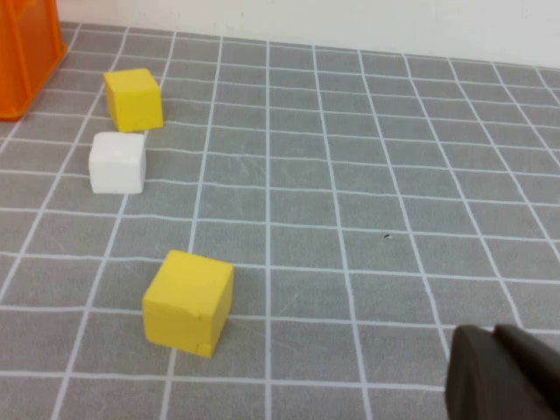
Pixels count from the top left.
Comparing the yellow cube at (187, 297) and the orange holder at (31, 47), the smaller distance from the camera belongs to the yellow cube.
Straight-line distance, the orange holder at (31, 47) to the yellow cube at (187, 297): 0.273 meters.
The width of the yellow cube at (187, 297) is 0.043 meters.
